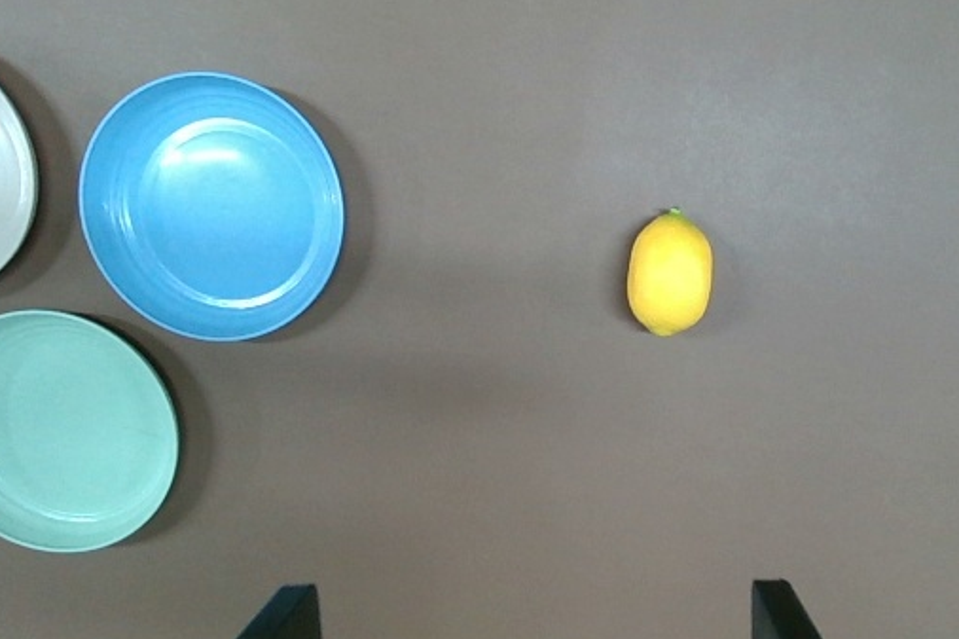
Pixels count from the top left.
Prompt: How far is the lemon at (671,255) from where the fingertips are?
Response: It's 363 millimetres.

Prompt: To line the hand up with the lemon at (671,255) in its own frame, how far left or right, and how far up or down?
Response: Move 72 millimetres right and 68 millimetres up.

